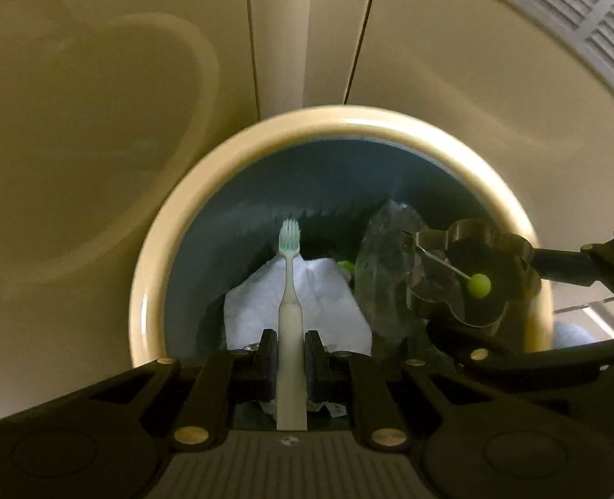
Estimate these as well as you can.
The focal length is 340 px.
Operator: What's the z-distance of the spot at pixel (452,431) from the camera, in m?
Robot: 0.056 m.
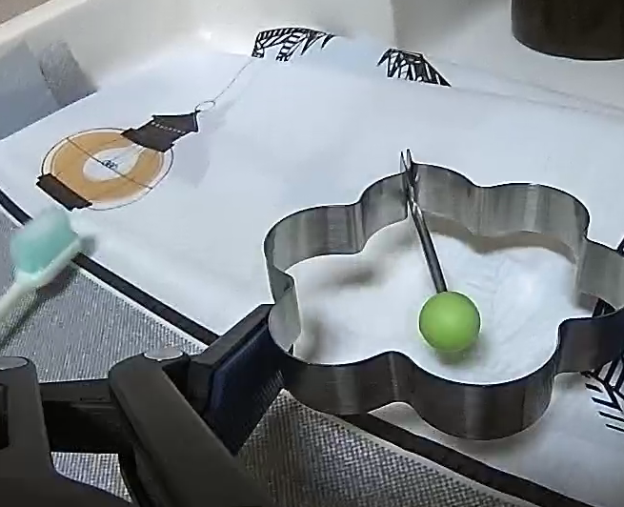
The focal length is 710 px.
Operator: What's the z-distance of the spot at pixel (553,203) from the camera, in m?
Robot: 0.159 m.
